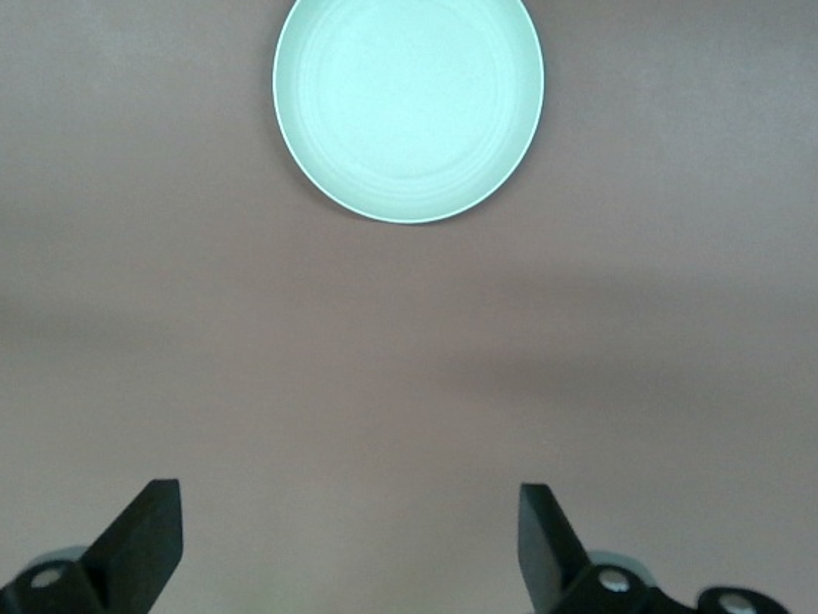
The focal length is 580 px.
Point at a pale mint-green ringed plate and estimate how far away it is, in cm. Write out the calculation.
Location: (411, 65)
Edges: (275, 72), (543, 89)
Size in the image = sqrt((543 - 275)^2 + (89 - 72)^2) = 269 px
Real size: about 22.3 cm
Depth = focal length * real size / size in the image = 580 * 22.3 / 269 = 48.1 cm
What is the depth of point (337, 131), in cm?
49.7
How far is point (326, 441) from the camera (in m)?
0.582
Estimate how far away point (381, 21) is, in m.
0.478
